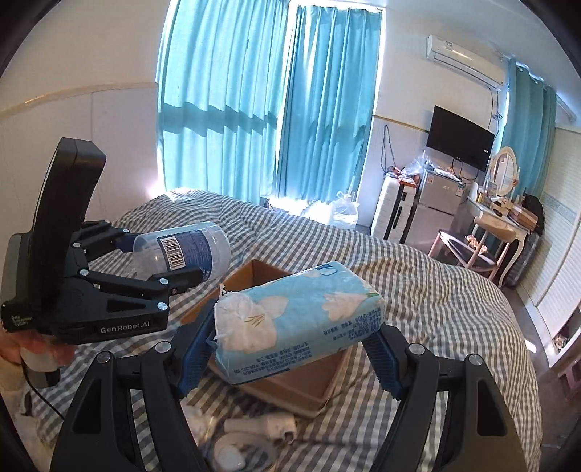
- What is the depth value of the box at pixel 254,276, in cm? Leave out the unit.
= 42
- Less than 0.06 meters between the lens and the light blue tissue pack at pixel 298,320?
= Nope
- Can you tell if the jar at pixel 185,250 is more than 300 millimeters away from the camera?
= Nope
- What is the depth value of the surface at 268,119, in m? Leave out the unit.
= 1.90
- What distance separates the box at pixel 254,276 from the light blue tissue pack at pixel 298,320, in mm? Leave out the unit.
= 346
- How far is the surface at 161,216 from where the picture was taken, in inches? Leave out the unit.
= 23
